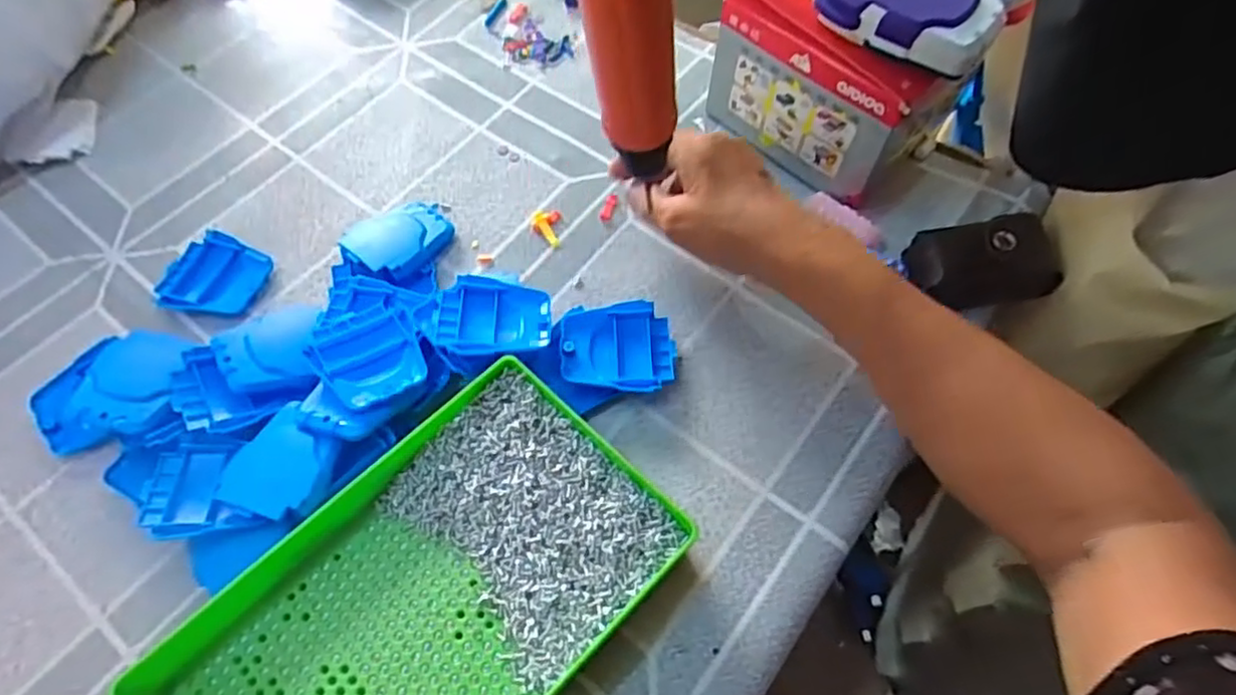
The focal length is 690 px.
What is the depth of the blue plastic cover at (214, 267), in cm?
45.8
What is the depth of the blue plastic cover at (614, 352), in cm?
42.3
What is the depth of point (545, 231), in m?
0.472
